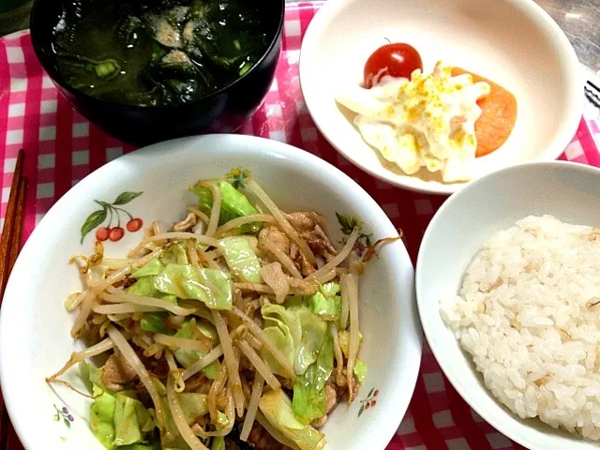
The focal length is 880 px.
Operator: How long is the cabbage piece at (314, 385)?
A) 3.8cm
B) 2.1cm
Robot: A) 3.8cm
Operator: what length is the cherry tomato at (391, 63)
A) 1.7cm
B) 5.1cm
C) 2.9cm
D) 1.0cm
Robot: C) 2.9cm
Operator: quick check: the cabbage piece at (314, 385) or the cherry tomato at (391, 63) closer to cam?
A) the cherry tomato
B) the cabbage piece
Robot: B) the cabbage piece
